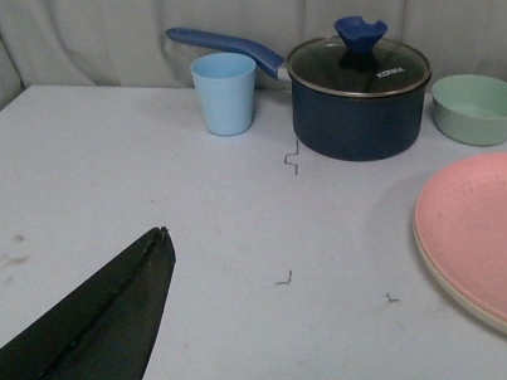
The pink plate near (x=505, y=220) is positioned to the gripper's right.
The approach-axis offset between the TCP and the pink plate is 0.293 meters.
